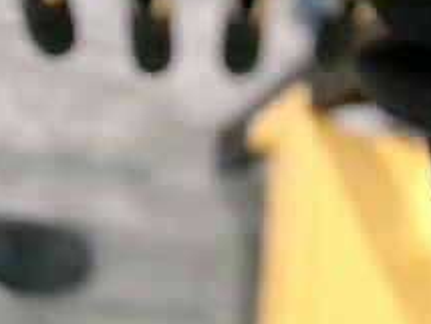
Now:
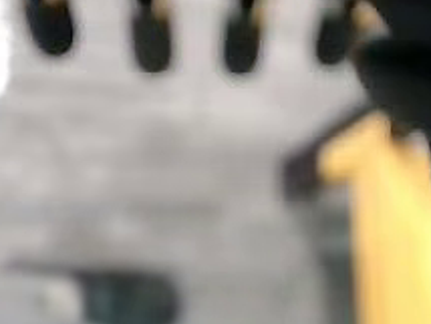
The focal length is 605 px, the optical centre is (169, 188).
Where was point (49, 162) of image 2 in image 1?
out of view
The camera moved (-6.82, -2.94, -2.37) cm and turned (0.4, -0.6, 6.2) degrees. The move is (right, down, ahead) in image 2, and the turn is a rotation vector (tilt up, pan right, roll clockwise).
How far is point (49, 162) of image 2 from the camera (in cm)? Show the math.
Match in image 1: out of view, so can't triangulate
Depth by eye ≈ 58.3 cm
